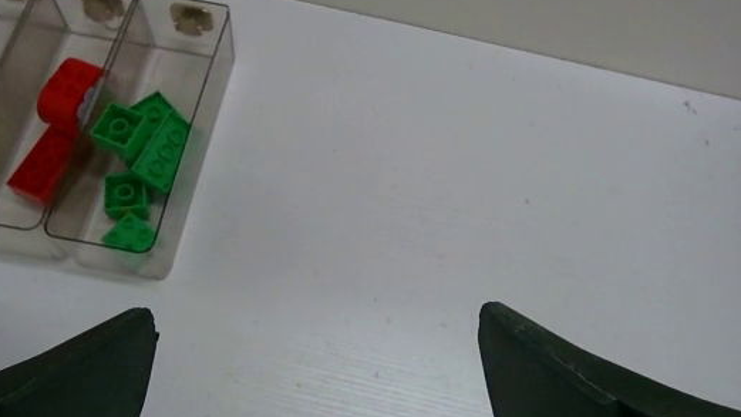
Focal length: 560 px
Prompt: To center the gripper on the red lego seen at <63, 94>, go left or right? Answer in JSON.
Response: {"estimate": "left"}

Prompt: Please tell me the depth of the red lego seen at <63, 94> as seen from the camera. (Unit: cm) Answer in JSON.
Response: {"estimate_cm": 44.6}

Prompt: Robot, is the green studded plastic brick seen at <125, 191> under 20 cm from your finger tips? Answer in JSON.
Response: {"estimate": false}

